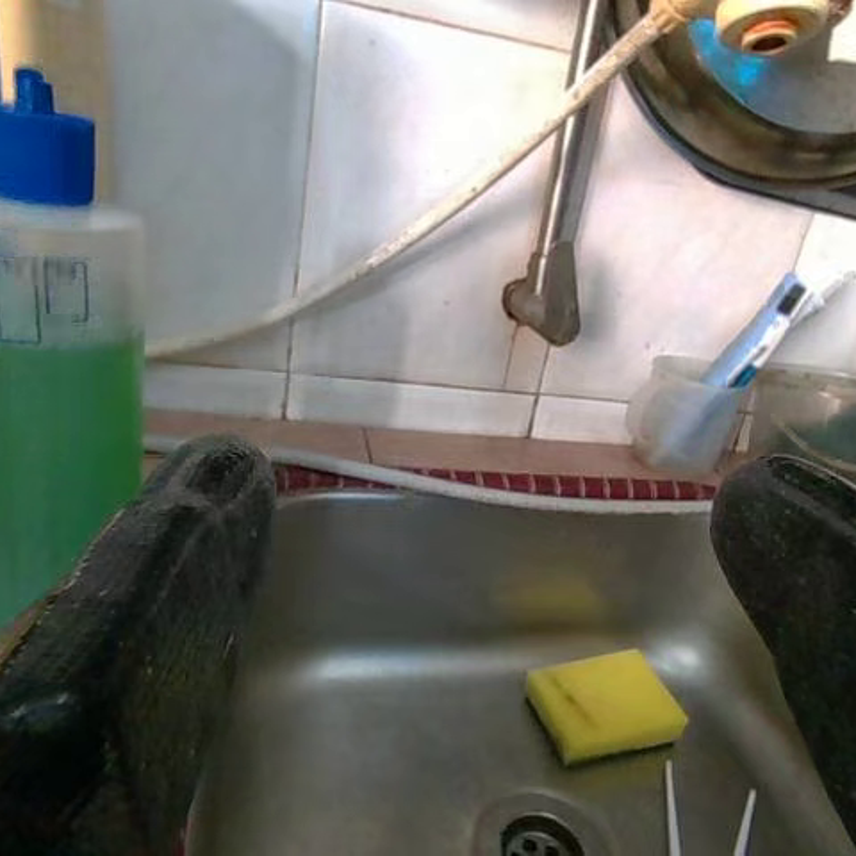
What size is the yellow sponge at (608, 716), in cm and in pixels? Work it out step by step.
True size ≈ 6.9 cm
Opposite edges: (596, 656), (616, 751)
Apparent size = sqrt((616 - 596)^2 + (751 - 656)^2) = 97 px
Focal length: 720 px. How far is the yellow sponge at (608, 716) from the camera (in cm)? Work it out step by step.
Distance from the camera = focal length * true size / apparent size = 720 * 6.9 / 97 = 51.2 cm
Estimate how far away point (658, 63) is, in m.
0.446
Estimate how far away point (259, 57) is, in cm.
43.1
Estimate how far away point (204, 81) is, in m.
0.428
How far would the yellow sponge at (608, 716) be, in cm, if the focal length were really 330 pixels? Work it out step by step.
Distance from the camera = focal length * true size / apparent size = 330 * 6.9 / 97 = 23.5 cm
